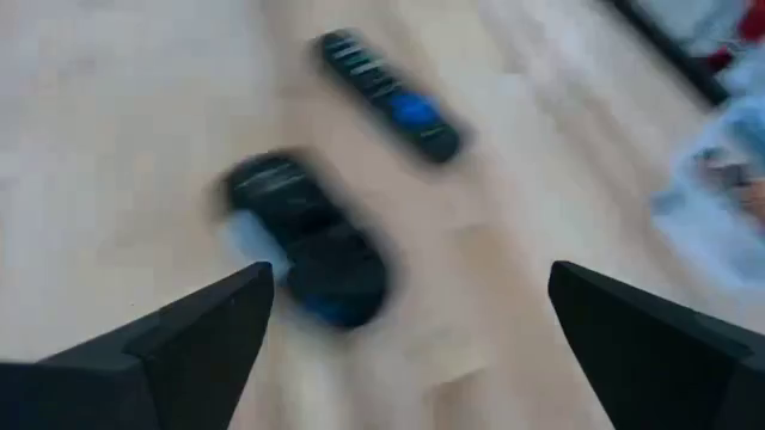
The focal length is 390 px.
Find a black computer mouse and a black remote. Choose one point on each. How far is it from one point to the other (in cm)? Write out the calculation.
Black computer mouse: at (336, 282), depth ≈ 18.8 cm
Black remote: at (402, 106), depth ≈ 27.7 cm
Offset across the image ≈ 11.6 cm
Depth offset = 27.7 − 18.8 = 8.9 cm
Total distance = √(offset across the image² + depth offset²) = √(11.6² + 8.9²) = 14.6 cm
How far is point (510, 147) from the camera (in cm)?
31.3
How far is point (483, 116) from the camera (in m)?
0.327
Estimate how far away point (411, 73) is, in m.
0.337
